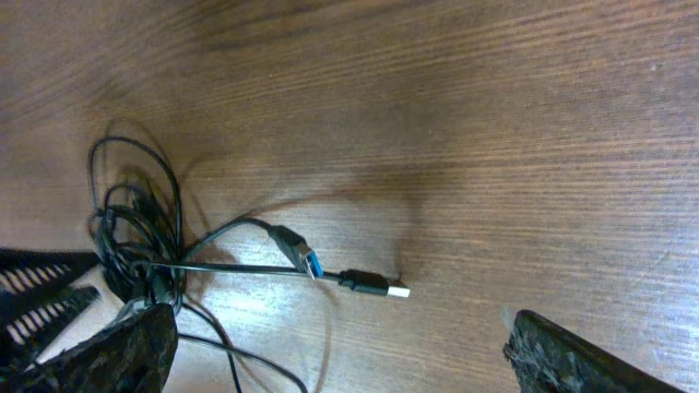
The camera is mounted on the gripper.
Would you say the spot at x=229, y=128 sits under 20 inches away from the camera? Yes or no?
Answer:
Yes
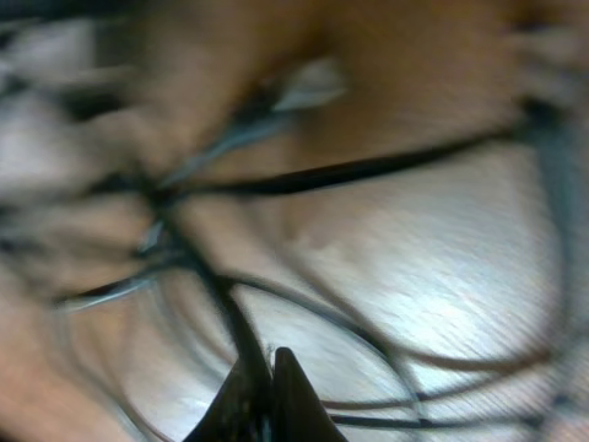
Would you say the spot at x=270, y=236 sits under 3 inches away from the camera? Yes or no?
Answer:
No
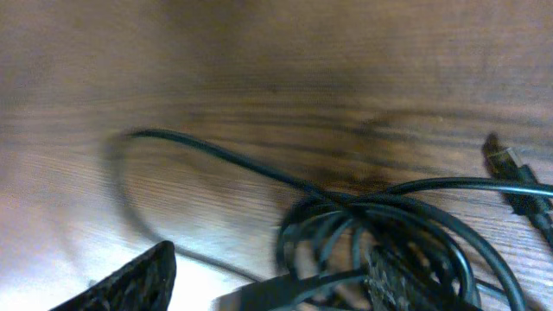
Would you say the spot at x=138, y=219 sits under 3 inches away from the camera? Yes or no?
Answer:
No
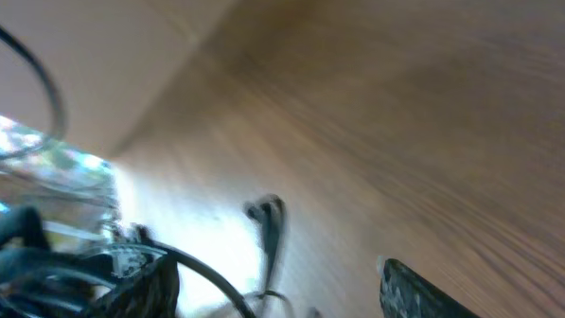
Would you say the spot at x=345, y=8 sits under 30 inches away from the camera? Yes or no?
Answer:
Yes
